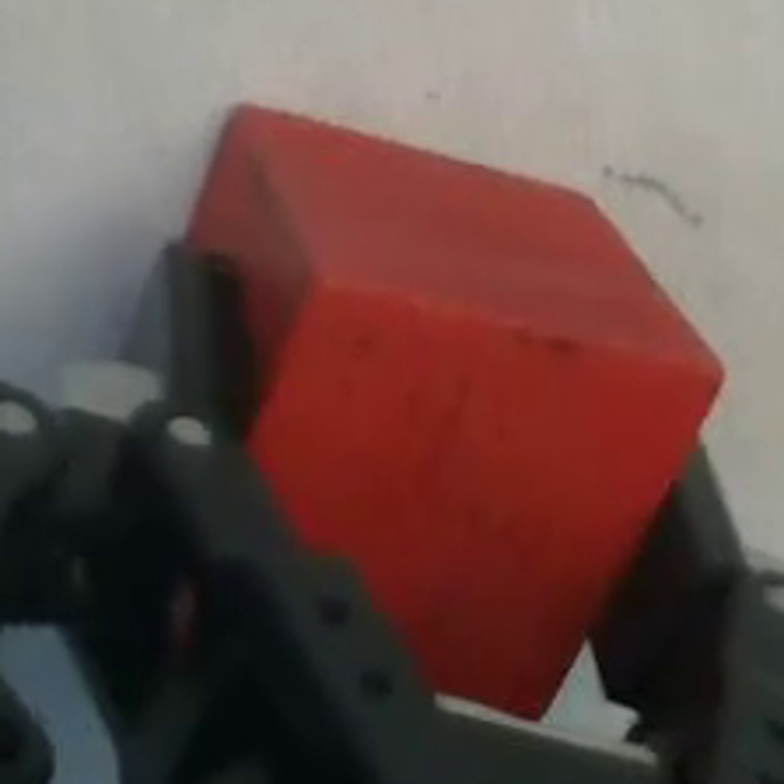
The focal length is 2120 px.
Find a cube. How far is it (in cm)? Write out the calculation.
Position in the image: (463, 407)
Edges: (245, 294), (651, 521)
Apparent size = sqrt((651 - 245)^2 + (521 - 294)^2) = 465 px
Real size: about 4.9 cm
Distance from the camera = focal length * real size / apparent size = 2120 * 4.9 / 465 = 22.3 cm
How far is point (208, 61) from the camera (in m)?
0.248
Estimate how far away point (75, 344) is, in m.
0.267
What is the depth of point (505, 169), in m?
0.263
